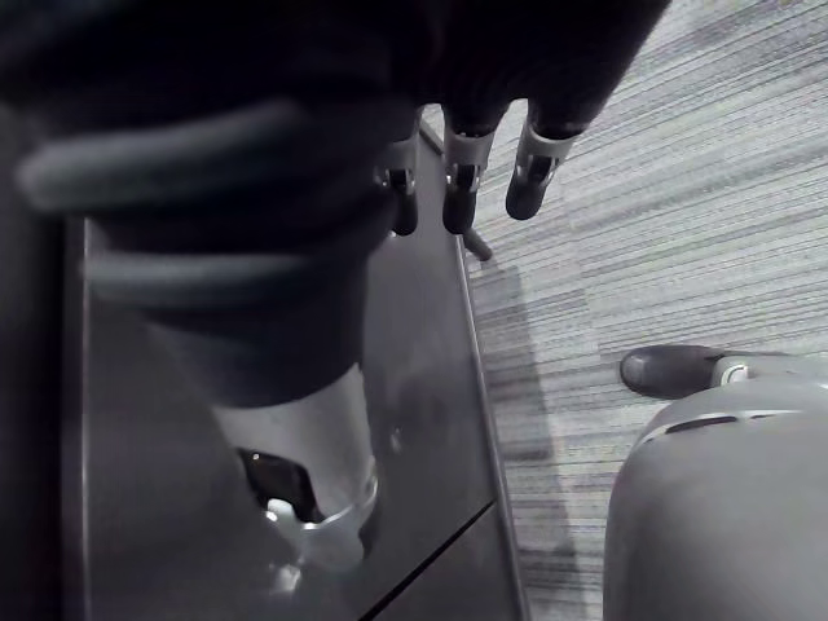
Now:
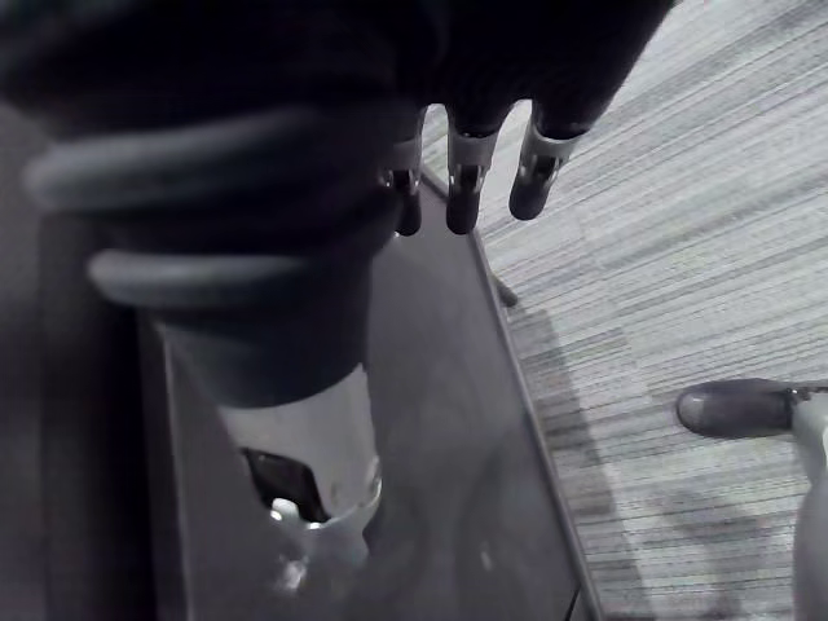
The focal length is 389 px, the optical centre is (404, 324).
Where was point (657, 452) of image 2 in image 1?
[598, 406]
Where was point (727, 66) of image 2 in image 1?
[724, 37]
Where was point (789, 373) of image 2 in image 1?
[728, 343]
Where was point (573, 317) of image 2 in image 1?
[541, 275]
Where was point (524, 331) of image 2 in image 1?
[494, 285]
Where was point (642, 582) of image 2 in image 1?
[568, 521]
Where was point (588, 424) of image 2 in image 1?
[539, 377]
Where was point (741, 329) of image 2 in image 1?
[692, 298]
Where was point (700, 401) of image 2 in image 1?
[642, 363]
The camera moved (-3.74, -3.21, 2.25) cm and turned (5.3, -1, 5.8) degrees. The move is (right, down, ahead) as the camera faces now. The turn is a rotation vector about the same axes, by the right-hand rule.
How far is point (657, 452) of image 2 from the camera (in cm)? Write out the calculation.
Match in image 1: (598, 406)
Lens distortion: small
With the camera's turn undone = (598, 406) rotated by (-5.3, 1, -5.8) degrees = (620, 424)
Parallax in x = 620 - 657 = -37 px
Pixels from centre = 620 - 404 = 216 px
Depth = (focal length * move right - pixels from centre * move ahead) / parallax = (389 * (-3.74) - 216 * 2.25) / (-37) = (-1454.86 - 486) / (-37) = -1940.86 / (-37) = 52.5 cm
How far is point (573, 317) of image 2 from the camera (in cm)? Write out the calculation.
Match in image 1: (541, 275)
Lens distortion: small
With the camera's turn undone = (541, 275) rotated by (-5.3, 1, -5.8) degrees = (544, 297)
Parallax in x = 544 - 573 = -29 px
Pixels from centre = 544 - 404 = 140 px
Depth = (focal length * move right - pixels from centre * move ahead) / parallax = (389 * (-3.74) - 140 * 2.25) / (-29) = (-1454.86 - 315) / (-29) = -1769.86 / (-29) = 61.0 cm
